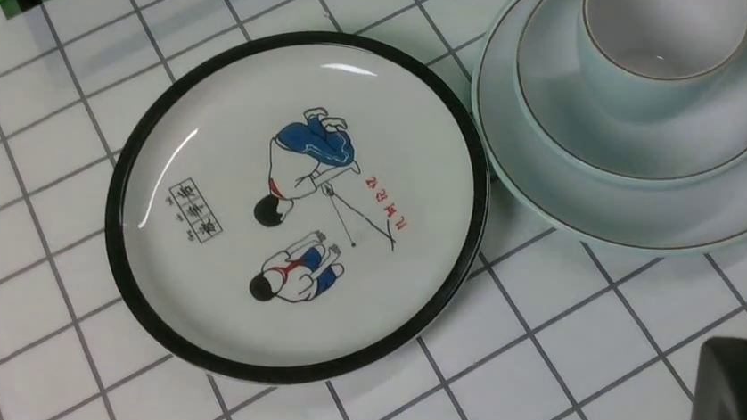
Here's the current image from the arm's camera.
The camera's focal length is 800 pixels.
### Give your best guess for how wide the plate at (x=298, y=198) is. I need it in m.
0.188 metres

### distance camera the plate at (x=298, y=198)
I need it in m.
0.415 metres

